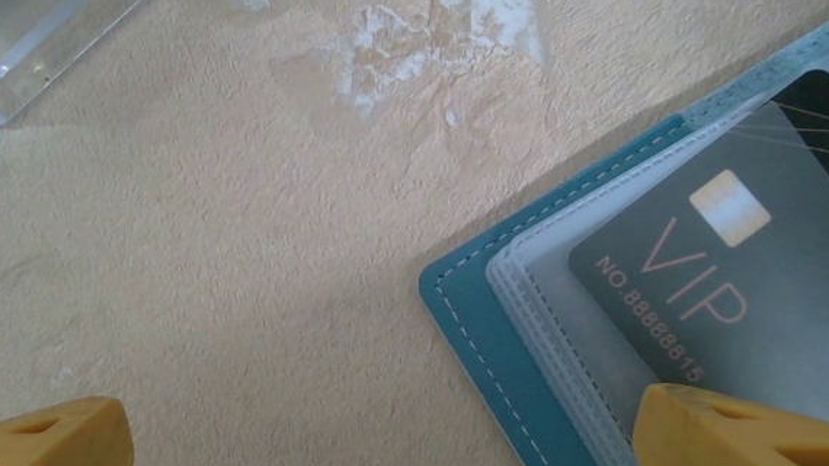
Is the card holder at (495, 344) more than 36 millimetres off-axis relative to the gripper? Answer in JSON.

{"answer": false}

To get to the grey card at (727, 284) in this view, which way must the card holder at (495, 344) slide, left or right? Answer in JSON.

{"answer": "right"}

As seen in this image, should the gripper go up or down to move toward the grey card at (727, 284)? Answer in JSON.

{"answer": "up"}

